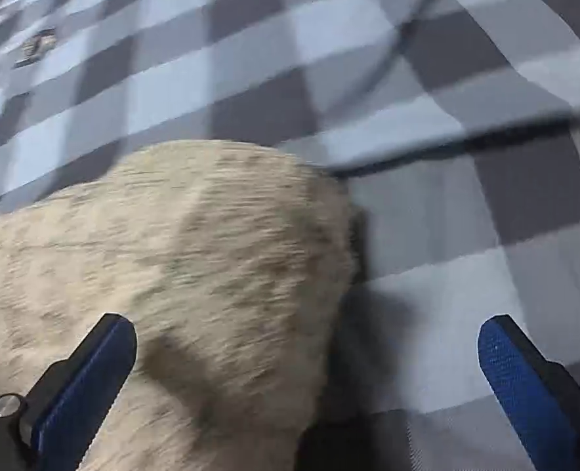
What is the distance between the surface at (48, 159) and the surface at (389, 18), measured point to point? 34.0 cm
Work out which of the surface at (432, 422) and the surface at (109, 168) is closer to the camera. the surface at (432, 422)
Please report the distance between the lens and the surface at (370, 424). 18.7 cm
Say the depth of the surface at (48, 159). 33.8 cm
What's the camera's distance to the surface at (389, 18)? 29.5 cm
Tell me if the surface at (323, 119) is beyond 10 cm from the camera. yes
